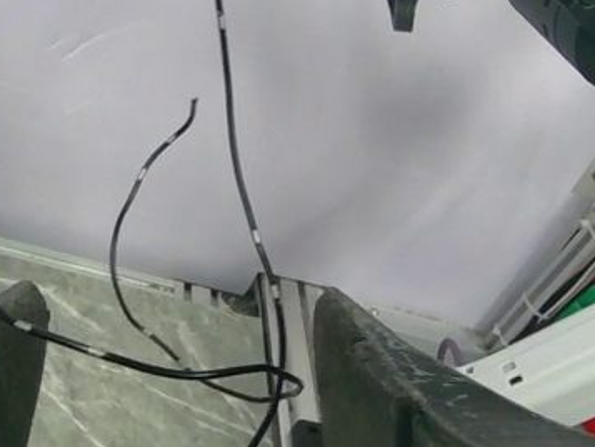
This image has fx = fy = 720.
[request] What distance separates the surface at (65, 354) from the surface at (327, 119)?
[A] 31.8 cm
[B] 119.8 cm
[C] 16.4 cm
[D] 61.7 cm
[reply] [A] 31.8 cm
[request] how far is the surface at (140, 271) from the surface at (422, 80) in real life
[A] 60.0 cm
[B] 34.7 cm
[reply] [B] 34.7 cm
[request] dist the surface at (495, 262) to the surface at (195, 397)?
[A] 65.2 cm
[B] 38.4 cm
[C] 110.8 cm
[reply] [B] 38.4 cm
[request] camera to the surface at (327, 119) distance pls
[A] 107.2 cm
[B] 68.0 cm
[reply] [B] 68.0 cm
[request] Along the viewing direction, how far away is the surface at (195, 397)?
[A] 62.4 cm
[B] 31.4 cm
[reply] [A] 62.4 cm
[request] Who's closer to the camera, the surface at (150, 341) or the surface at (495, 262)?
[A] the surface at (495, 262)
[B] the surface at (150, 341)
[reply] [B] the surface at (150, 341)
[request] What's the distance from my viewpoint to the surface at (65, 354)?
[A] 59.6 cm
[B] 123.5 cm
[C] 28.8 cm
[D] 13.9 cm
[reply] [A] 59.6 cm
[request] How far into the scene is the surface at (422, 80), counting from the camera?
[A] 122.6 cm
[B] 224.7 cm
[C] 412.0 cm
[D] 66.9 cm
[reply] [D] 66.9 cm
